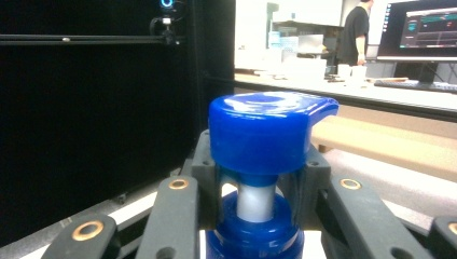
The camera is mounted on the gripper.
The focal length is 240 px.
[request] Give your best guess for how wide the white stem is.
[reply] 1.2 cm
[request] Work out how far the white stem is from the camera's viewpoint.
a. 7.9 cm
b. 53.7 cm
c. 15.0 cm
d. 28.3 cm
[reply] a
